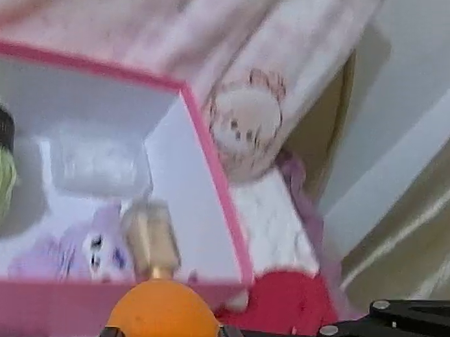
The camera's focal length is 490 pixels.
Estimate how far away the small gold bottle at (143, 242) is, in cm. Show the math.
Real size ≈ 4.2 cm
Edges: (127, 247), (174, 235)
Apparent size = √((174 − 127)² + (247 − 235)²) = 49 px
Distance = focal length × real size / apparent size = 490 × 4.2 / 49 = 42.0 cm
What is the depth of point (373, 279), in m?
0.794
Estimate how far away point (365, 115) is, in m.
0.873
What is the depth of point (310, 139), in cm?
79.5
